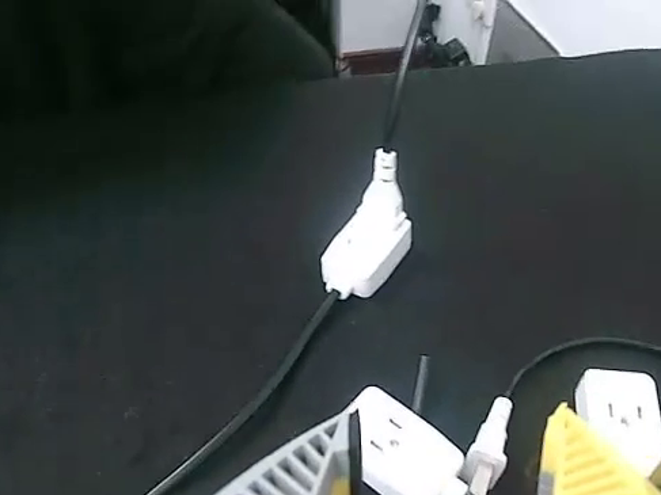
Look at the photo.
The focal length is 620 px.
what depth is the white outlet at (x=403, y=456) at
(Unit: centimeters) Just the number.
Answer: 23.5
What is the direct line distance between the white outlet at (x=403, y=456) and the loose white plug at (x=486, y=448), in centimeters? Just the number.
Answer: 3.3
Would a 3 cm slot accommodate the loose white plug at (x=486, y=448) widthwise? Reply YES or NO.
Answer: YES
